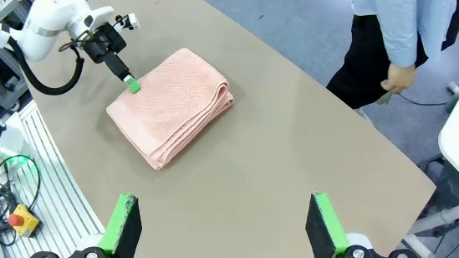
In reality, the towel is 246 millimeters wide.
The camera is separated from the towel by 672 millimeters.
